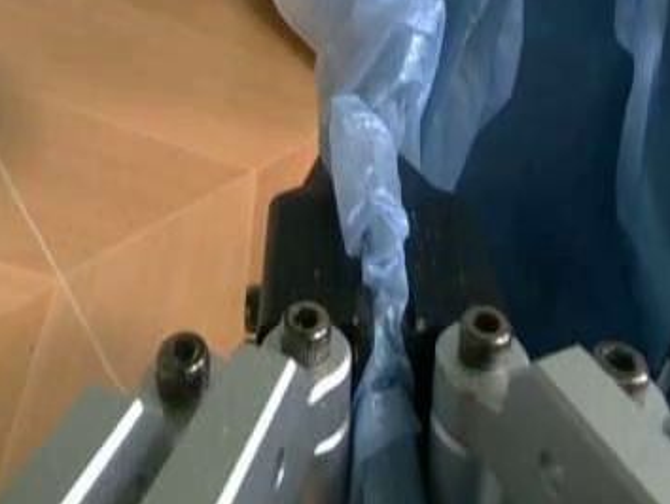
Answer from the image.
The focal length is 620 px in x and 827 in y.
For this photo, is the surface at x=479, y=414 or the surface at x=108, y=46 closer to the camera?

The surface at x=479, y=414

For this photo, is the surface at x=345, y=216 or the surface at x=636, y=124 closer to the camera?

The surface at x=345, y=216

The surface at x=184, y=196 is how far from the camera?

56.0 centimeters

